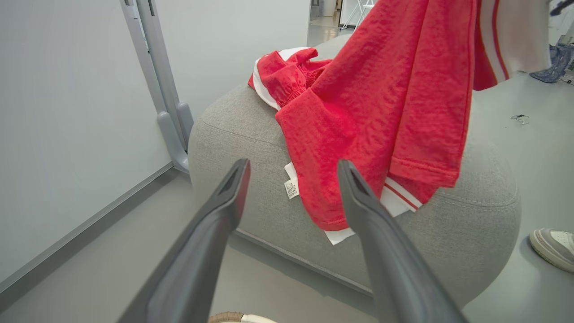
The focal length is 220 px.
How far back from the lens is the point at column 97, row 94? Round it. Its depth is about 45cm.
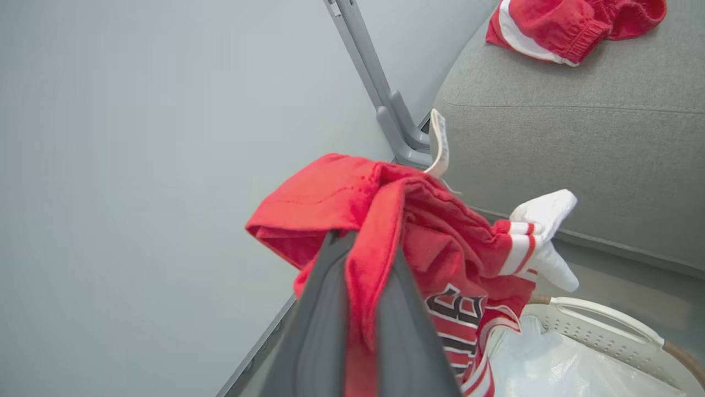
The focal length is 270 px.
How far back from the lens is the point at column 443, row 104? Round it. Its depth is about 45cm.
